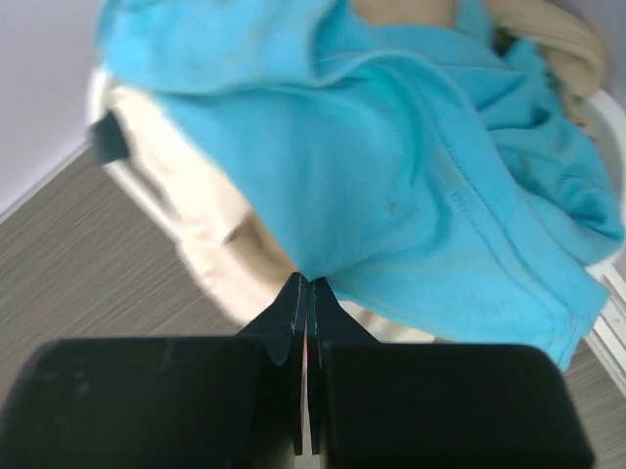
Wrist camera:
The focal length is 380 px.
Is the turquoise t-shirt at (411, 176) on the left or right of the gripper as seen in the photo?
right
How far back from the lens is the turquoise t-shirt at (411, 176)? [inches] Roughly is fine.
6 inches
